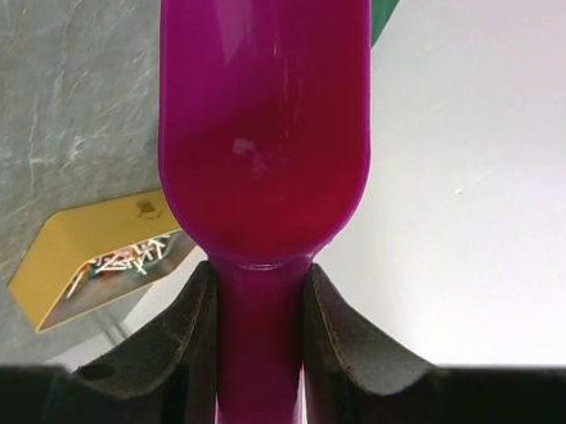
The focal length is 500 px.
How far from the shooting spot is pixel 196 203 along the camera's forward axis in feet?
0.370

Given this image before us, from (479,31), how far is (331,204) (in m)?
0.451

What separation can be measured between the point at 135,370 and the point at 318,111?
6.6cm

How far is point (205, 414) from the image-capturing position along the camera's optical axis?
94 millimetres

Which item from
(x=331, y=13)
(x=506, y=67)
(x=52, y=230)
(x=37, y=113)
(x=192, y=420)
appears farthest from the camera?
(x=506, y=67)

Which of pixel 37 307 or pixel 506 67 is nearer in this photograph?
pixel 37 307

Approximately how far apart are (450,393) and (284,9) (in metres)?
0.091

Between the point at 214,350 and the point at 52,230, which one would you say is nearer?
the point at 214,350

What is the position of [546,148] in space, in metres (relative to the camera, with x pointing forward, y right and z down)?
(0.484, 0.252, -0.061)

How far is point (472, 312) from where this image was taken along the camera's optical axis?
0.556m

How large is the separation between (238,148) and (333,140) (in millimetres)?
21

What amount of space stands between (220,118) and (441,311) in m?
0.519

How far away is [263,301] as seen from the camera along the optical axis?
122 millimetres

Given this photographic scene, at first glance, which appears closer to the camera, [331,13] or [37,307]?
[331,13]

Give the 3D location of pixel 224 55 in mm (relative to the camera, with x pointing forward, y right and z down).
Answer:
(107, -13, -34)

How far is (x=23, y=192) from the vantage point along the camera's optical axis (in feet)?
1.147

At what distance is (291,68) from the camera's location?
0.108m

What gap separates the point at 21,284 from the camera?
43.7 centimetres

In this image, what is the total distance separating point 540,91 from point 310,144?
1.461ft

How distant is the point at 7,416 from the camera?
0.032m

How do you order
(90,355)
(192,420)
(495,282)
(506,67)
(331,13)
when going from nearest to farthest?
(192,420) → (331,13) → (506,67) → (495,282) → (90,355)

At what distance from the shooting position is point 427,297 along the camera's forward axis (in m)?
0.578

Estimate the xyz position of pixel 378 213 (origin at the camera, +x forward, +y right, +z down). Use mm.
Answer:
(585, 110, 2)
